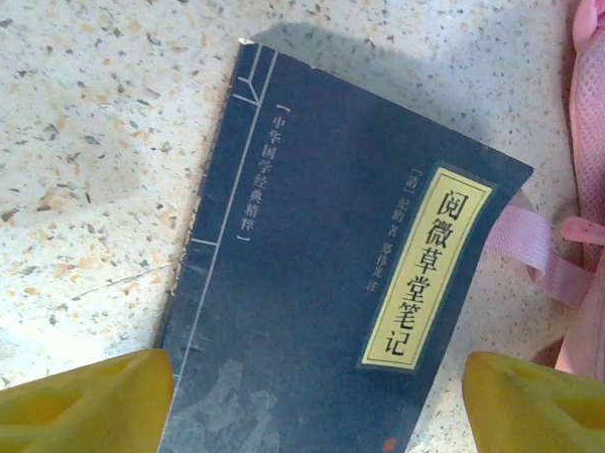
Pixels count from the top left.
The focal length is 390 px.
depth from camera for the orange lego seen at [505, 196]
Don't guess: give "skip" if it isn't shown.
skip

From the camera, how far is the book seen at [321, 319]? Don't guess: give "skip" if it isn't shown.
15.9 cm

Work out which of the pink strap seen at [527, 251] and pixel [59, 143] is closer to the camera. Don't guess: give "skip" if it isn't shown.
pixel [59, 143]

